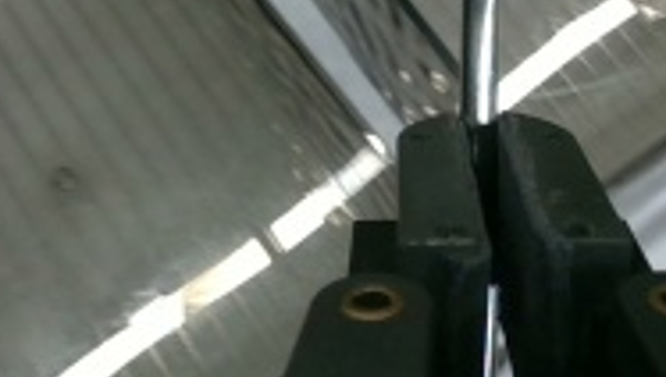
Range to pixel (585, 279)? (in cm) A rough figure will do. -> Around 6 centimeters.
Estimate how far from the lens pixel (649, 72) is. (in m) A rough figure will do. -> 0.28 meters or so.
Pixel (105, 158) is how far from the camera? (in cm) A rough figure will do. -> Somewhere near 27 centimeters.
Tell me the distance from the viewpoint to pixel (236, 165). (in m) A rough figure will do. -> It's about 0.27 meters away.
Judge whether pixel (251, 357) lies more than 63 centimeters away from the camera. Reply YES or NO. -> NO
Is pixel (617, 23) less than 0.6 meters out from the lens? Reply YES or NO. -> YES
